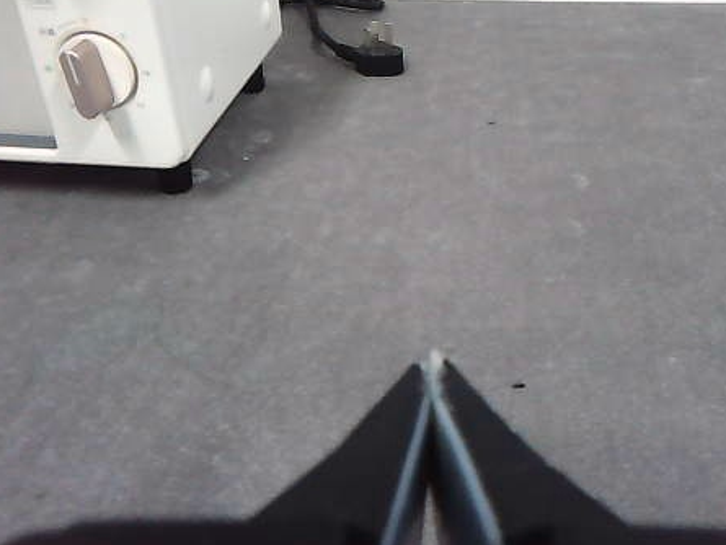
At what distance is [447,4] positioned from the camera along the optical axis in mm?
700

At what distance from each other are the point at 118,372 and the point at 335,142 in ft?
0.707

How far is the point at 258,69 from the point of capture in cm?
52.6

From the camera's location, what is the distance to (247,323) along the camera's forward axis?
1.070 feet

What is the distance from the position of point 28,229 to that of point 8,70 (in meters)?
0.078

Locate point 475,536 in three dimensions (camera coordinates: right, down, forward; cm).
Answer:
(1.3, 3.1, 8.7)

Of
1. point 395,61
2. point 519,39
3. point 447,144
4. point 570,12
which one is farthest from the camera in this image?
point 570,12

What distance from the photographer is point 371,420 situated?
0.105 m

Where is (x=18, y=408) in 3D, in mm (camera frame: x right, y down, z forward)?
(-127, 50, 292)

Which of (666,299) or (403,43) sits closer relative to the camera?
(666,299)

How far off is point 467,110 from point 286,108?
0.125 m

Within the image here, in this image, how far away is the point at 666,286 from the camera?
1.104ft

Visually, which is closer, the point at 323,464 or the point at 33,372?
the point at 323,464

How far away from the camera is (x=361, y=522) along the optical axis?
0.080m

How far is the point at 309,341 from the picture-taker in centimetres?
31.5

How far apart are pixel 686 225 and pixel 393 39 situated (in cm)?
33.2

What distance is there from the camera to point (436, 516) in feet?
0.387

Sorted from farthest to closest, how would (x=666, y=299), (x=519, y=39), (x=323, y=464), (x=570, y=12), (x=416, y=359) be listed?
(x=570, y=12) → (x=519, y=39) → (x=666, y=299) → (x=416, y=359) → (x=323, y=464)

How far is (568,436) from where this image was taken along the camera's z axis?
268 mm

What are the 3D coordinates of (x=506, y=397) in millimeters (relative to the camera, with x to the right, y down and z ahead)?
(56, 49, 285)

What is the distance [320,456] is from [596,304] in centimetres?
14.4

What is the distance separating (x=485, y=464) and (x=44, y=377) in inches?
9.99

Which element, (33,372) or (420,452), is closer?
(420,452)
